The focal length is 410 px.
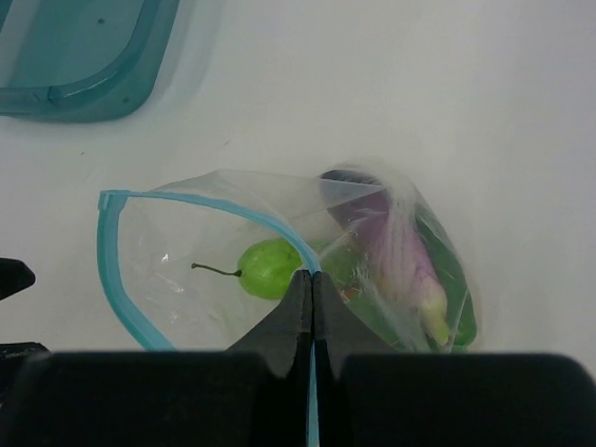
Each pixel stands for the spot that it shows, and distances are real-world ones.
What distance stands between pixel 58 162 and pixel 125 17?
0.212m

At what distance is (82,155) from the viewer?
46.1 cm

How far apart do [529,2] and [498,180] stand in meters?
0.246

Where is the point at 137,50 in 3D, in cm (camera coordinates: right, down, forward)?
(-15.2, -16.5, 40.0)

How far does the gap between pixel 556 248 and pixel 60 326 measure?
46.4 cm

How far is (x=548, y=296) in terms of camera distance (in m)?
0.350

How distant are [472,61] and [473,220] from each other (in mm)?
193

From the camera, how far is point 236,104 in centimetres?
46.4

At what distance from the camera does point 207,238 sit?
0.412 meters

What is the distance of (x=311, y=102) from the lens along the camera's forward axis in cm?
45.4

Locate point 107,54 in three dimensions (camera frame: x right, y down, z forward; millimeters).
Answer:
(-232, -206, 512)

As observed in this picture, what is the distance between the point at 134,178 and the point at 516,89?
41.9 cm

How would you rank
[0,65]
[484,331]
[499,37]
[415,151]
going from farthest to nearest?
[0,65], [499,37], [415,151], [484,331]

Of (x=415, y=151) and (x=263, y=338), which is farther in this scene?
(x=415, y=151)

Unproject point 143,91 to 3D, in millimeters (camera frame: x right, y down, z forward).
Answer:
(-169, -145, 461)

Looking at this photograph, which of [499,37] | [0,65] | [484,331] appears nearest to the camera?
[484,331]

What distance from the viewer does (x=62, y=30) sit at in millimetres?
535

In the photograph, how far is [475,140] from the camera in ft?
1.363

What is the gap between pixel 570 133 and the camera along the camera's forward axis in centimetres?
40.7

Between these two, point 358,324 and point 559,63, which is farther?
point 559,63

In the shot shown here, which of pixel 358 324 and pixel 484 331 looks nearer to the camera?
pixel 358 324

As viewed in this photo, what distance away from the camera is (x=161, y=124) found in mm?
464

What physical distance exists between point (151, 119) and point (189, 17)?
6.06 inches
